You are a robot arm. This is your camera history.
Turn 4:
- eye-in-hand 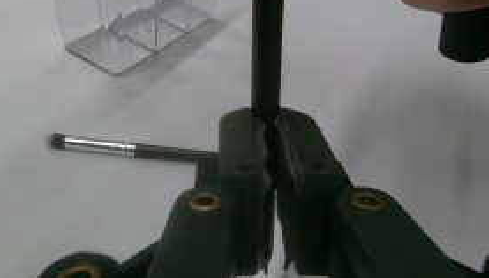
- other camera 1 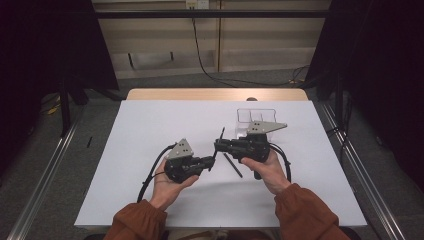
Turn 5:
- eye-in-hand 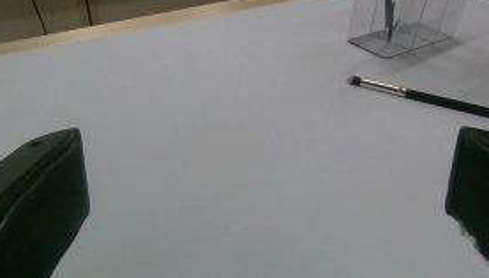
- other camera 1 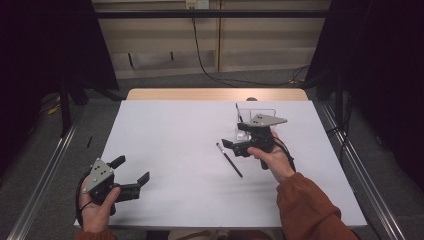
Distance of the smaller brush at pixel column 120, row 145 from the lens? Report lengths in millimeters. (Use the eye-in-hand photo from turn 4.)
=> About 220 millimeters.
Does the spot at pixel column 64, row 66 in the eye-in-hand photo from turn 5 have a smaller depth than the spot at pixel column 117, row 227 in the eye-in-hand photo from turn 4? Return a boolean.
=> False
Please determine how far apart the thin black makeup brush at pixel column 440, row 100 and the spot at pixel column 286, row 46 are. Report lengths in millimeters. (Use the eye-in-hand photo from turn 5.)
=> About 165 millimeters.
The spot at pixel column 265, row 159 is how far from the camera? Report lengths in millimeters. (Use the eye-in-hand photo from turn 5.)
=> About 269 millimeters.
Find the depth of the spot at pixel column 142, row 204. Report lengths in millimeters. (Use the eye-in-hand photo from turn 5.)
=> About 231 millimeters.
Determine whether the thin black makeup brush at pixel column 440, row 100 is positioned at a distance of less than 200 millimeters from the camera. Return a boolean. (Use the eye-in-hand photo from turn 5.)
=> False
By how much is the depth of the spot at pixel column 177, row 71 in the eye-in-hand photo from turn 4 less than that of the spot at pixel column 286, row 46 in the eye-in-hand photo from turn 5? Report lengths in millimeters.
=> 139 millimeters.
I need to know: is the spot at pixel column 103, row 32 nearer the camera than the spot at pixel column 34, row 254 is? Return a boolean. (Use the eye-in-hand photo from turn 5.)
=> False
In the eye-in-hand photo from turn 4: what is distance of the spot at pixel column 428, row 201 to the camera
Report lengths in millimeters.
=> About 238 millimeters.
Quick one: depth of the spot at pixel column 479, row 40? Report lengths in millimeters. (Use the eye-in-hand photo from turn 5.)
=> About 461 millimeters.
